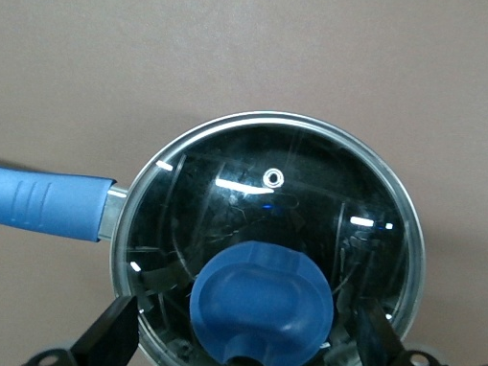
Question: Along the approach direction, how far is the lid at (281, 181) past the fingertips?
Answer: 0.036 meters

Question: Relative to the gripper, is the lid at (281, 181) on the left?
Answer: no

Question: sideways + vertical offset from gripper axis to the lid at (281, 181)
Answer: right 0.015 meters / up 0.050 meters

